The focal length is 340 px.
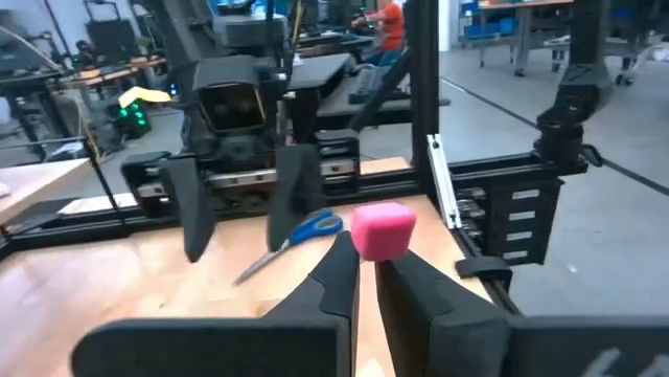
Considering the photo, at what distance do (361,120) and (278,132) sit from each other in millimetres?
282

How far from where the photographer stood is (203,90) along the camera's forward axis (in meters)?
0.230

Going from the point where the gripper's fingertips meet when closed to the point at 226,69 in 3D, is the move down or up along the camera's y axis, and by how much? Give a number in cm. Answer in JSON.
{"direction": "up", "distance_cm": 10.5}

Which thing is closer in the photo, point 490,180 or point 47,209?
point 490,180

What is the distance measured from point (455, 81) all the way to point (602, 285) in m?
4.450

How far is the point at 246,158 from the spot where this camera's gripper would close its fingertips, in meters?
0.180

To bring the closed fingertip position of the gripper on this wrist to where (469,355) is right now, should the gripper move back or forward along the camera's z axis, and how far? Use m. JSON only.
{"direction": "back", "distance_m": 0.064}

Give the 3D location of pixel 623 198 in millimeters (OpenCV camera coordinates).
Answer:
(1764, 41, 2061)

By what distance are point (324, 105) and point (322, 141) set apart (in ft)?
2.444

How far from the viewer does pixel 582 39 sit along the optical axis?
518 millimetres

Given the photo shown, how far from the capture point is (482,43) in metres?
5.948

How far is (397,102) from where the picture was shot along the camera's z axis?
0.875 m

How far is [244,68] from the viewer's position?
0.239 metres

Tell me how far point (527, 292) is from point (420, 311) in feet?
5.630

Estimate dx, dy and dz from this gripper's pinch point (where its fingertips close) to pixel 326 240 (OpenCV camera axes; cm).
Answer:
(-2.5, 5.3, 39.3)

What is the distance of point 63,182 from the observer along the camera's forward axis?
45.7 centimetres

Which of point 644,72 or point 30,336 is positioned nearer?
point 30,336

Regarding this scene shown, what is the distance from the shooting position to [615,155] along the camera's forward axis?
2.602 meters

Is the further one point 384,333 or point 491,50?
point 491,50

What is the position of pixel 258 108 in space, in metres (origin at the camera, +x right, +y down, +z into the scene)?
(-0.057, -0.061, 0.248)

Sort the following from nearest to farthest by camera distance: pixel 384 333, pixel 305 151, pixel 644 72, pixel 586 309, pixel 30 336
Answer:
1. pixel 305 151
2. pixel 384 333
3. pixel 30 336
4. pixel 586 309
5. pixel 644 72

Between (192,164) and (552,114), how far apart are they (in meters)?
0.573

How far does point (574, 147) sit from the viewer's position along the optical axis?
56.3cm

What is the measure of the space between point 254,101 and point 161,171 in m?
0.085

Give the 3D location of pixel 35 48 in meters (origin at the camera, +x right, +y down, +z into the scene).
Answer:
(-2.933, -1.388, 3.259)

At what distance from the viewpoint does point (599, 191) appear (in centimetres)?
217.2

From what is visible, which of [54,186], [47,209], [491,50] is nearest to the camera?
[54,186]
